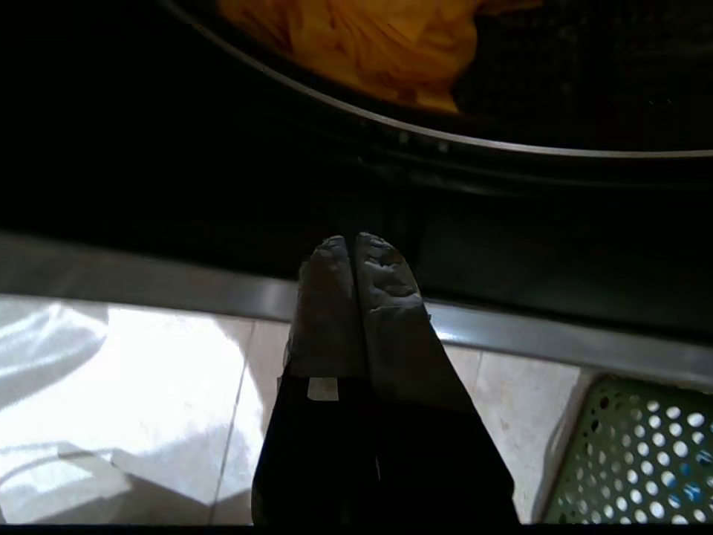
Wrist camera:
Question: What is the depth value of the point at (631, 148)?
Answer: Approx. 11.2 inches.

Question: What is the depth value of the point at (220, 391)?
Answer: Approx. 24.0 inches.

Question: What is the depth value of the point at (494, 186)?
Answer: Approx. 11.7 inches.

